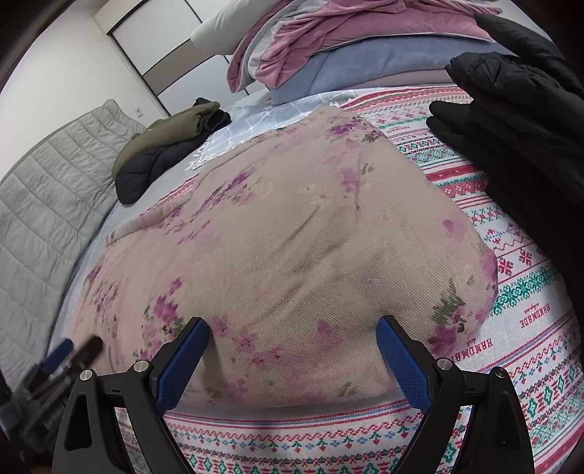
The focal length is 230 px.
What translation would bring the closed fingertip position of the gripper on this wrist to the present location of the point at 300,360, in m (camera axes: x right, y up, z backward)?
(0.003, -0.017, 0.024)

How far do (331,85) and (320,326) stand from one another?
58.0 cm

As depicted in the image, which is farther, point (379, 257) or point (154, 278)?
point (154, 278)

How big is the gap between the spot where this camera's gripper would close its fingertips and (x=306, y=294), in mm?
27

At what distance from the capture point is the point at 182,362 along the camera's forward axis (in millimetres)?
78

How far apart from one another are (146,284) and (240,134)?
55.8 cm

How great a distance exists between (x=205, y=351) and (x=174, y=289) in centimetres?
5.4

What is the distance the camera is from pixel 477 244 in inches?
3.77

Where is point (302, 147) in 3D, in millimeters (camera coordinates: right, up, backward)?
(9, 105, -201)

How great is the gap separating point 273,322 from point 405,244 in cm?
7.8

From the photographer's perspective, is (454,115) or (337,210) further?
(454,115)

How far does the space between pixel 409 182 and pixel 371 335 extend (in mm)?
99

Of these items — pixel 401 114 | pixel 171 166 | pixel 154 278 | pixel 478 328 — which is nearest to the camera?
pixel 478 328

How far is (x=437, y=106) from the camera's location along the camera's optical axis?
9.08 inches

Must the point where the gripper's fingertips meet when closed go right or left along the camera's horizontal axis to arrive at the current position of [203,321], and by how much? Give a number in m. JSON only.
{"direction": "left", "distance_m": 0.050}

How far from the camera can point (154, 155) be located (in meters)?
0.68

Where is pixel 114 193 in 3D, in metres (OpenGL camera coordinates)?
(-0.914, 0.317, -0.853)

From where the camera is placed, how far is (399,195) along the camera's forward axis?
12.4 cm

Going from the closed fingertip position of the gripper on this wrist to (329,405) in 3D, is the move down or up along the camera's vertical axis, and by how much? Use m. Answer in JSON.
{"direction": "down", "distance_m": 0.073}

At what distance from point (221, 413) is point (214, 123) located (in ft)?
2.84

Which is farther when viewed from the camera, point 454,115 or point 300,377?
point 454,115

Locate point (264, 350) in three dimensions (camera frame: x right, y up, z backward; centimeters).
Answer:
(-1.5, -4.8, -10.7)

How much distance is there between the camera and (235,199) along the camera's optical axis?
18.6 centimetres

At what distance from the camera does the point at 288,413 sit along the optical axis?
0.14 meters

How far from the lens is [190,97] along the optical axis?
5.049ft

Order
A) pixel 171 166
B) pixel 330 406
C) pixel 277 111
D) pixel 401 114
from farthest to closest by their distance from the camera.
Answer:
pixel 171 166 → pixel 277 111 → pixel 401 114 → pixel 330 406

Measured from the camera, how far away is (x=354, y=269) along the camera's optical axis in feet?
0.36
